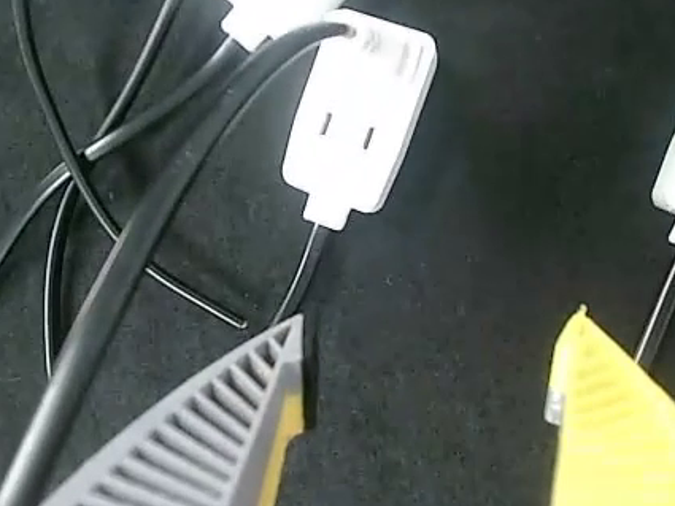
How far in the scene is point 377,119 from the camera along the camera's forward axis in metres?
0.186

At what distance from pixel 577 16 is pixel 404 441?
0.422 feet

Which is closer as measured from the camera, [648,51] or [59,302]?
[648,51]

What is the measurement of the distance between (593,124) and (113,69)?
14.0 centimetres

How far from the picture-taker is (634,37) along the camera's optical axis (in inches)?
7.75

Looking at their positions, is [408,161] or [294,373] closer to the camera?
[294,373]

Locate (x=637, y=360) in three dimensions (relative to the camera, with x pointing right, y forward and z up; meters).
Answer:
(0.081, 0.196, -0.029)

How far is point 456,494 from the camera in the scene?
0.668 ft

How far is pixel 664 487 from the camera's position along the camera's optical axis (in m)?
0.085

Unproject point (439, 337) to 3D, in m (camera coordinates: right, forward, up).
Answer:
(0.029, 0.204, -0.024)

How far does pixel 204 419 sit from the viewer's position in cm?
10.0

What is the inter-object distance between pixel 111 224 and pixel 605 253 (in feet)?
0.447

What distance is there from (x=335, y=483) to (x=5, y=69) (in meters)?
0.158

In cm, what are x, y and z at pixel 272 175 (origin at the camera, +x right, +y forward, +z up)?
(-1.9, 21.0, 2.3)

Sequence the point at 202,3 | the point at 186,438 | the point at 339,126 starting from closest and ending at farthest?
the point at 186,438
the point at 339,126
the point at 202,3

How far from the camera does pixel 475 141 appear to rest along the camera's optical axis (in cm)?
20.2

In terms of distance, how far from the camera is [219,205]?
0.212m

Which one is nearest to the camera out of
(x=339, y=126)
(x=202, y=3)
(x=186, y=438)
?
(x=186, y=438)

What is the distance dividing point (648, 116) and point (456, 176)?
0.054 meters

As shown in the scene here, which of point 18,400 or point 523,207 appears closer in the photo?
point 523,207

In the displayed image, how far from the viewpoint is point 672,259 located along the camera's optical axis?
0.196 m

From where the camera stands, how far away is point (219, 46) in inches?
8.33

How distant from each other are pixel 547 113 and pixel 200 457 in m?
0.146
